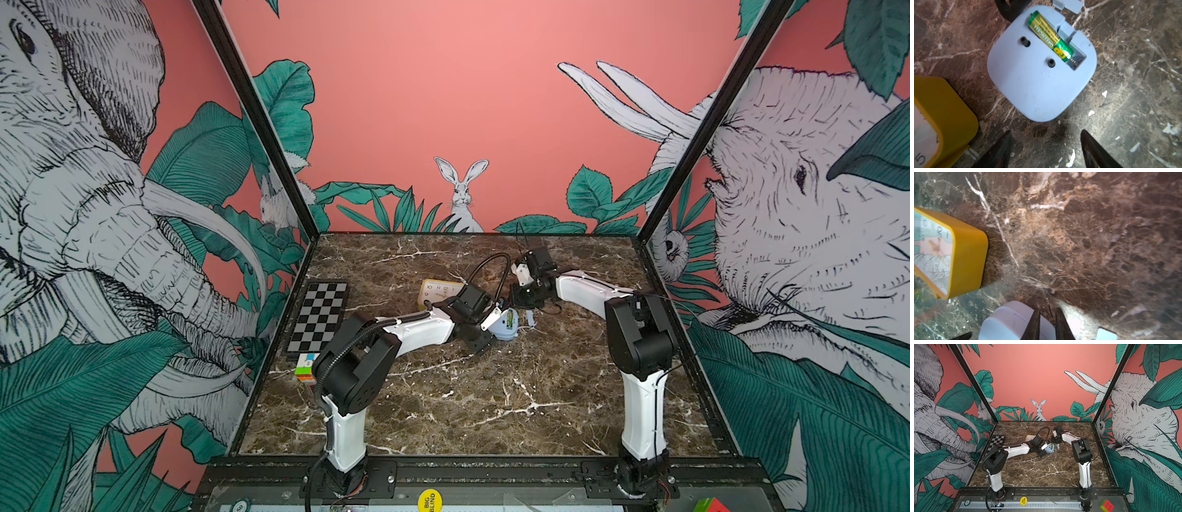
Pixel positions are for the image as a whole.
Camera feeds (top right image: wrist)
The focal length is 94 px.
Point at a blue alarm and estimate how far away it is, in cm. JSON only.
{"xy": [1030, 87], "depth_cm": 8.3}
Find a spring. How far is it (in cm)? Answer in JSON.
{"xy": [1073, 62], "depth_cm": 8.4}
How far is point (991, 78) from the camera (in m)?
0.087
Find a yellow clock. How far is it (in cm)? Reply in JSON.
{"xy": [943, 108], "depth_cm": 9.8}
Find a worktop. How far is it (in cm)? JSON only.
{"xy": [1131, 87], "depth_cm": 11.6}
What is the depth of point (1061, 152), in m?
0.116
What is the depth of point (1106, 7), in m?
0.125
